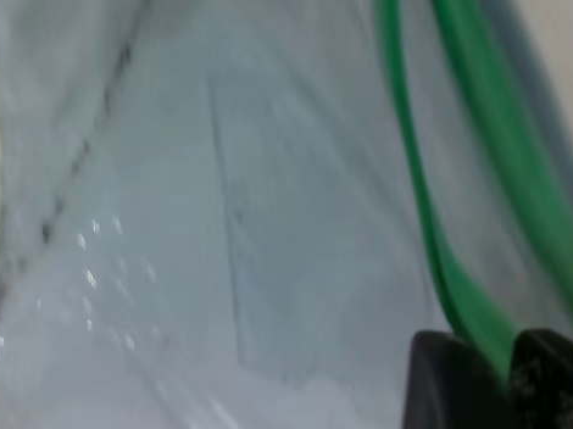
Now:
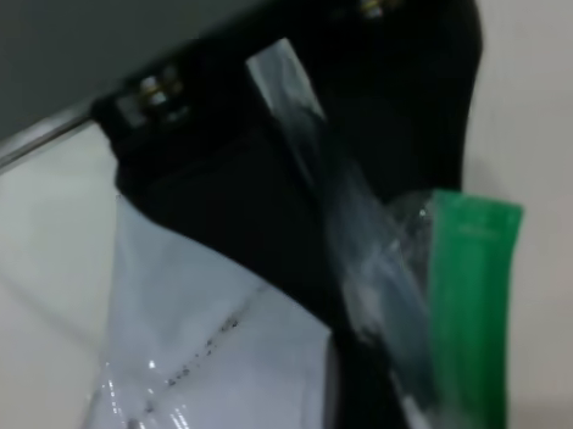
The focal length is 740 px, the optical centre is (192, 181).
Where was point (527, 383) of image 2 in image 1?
[476, 219]
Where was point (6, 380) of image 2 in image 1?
out of view
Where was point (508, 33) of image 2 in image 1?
out of view
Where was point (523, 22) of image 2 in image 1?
out of view
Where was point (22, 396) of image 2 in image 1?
out of view
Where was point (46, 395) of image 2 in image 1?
out of view
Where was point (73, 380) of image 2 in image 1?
out of view
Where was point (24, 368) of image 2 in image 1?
out of view
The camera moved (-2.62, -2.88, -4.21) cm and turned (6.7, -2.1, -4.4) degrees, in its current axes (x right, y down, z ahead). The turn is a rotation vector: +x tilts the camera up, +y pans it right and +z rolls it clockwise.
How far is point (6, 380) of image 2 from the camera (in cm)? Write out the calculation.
Same point in image 1: out of view, so can't triangulate
Depth by eye: about 34.3 cm
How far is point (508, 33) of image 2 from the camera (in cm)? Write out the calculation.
Same point in image 1: out of view, so can't triangulate
Depth by eye: about 35.2 cm
